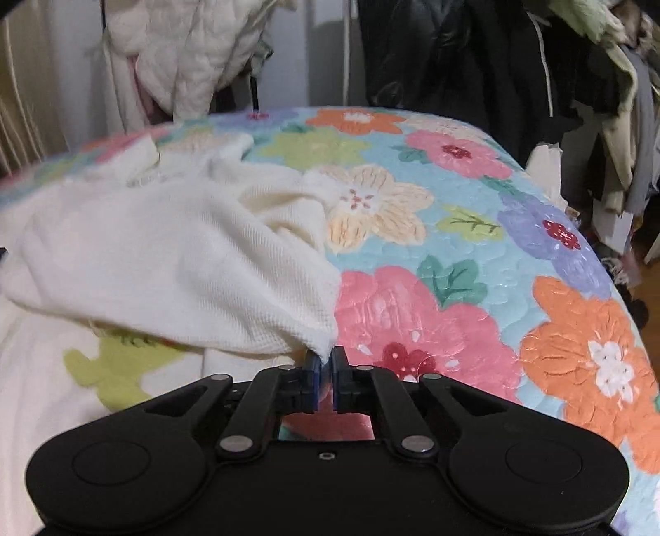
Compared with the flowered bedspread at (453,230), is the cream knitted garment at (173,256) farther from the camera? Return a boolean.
false
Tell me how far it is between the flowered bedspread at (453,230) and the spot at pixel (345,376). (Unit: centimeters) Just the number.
19.4
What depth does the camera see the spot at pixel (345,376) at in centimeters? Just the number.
10.2
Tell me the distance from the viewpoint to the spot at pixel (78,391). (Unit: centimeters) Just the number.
12.9
